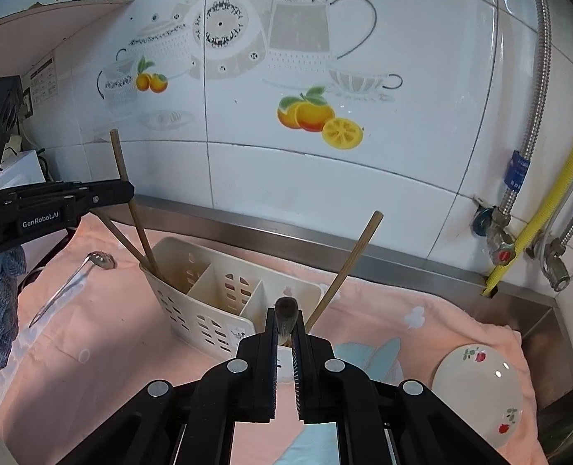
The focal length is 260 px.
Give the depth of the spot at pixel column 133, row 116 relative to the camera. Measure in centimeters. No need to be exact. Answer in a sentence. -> From the viewpoint of this photo, the spot at pixel column 133, row 116 is 32 centimeters away.
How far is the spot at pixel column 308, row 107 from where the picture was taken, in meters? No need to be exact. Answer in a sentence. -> The z-distance from the camera to the spot at pixel column 308, row 107 is 0.26 meters.
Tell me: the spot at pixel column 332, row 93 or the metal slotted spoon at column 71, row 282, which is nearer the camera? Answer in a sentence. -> Between the metal slotted spoon at column 71, row 282 and the spot at pixel column 332, row 93, the nearer to the camera turns out to be the spot at pixel column 332, row 93.
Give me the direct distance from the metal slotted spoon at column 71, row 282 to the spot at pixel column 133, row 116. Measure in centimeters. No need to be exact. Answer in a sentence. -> The straight-line distance between the metal slotted spoon at column 71, row 282 and the spot at pixel column 133, row 116 is 33 centimeters.
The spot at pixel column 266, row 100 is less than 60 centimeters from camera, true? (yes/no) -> yes
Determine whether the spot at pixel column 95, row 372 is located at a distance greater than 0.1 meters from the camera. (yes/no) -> yes
